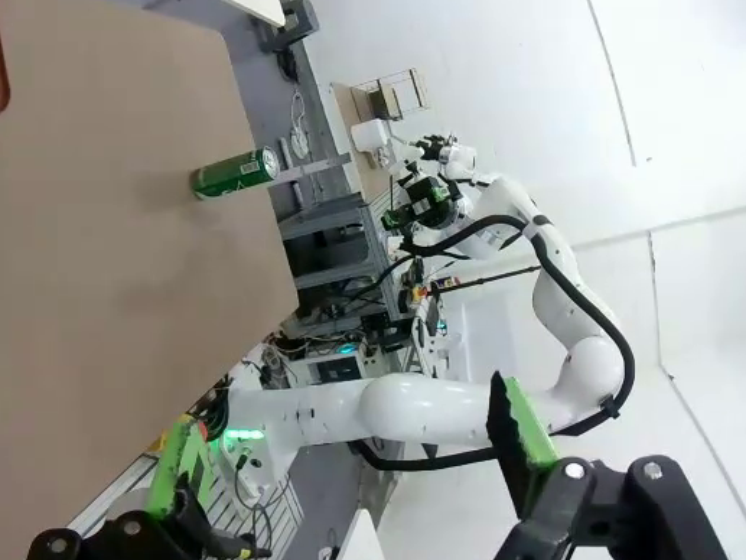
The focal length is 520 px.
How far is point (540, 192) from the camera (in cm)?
404.2
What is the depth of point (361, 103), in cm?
260.1
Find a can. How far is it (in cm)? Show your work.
Location: (237, 173)
Endpoints: (231, 157), (239, 191)
Span in pixels = √((239 − 231)² + (191 − 157)²) = 35 px
True span ≈ 5.3 cm
Depth = focal length × true span ÷ span in pixels = 520 × 5.3 ÷ 35 = 78.7 cm
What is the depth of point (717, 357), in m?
3.763
